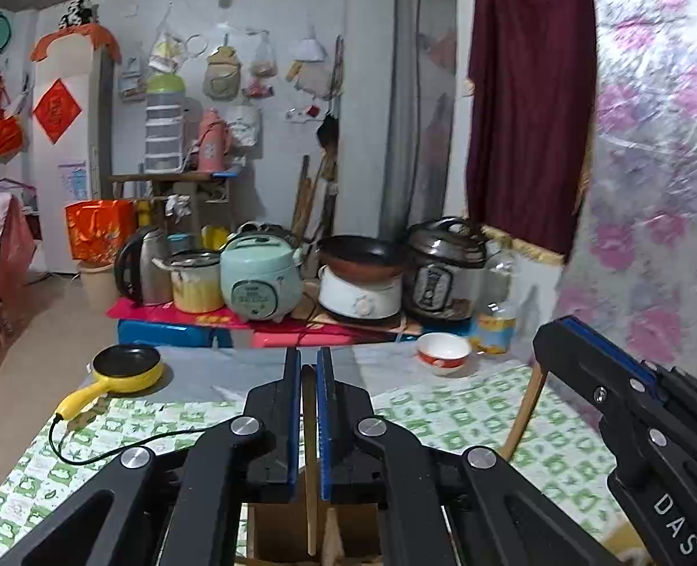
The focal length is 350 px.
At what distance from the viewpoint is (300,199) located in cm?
235.8

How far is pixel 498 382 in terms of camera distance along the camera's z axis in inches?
27.11

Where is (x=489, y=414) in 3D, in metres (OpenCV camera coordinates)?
(0.269, 0.245, 0.593)

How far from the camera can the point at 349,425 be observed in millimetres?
83

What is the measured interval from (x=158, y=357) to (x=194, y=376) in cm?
8.5

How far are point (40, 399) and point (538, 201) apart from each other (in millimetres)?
1819

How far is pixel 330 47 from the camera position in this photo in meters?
1.977

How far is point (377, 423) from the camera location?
0.269 feet

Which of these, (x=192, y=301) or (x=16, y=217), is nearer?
(x=192, y=301)

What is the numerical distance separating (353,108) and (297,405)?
7.387 ft

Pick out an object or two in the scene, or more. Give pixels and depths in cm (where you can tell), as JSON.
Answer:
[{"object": "yellow mini frying pan", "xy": [129, 366], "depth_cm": 57.9}, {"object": "thin wooden chopstick", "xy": [311, 498]}, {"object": "red-and-white bowl", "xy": [445, 354], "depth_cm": 72.7}, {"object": "green-patterned cloth", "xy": [450, 424], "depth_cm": 56.8}]

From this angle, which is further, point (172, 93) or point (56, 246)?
point (56, 246)

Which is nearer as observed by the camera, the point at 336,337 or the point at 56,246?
the point at 336,337

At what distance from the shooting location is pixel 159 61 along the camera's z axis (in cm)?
176.8

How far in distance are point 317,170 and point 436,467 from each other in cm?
239.7

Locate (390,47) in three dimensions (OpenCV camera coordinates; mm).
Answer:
(310, -1501, 1892)

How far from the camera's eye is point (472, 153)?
1017 millimetres

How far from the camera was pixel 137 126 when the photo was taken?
6.318 feet
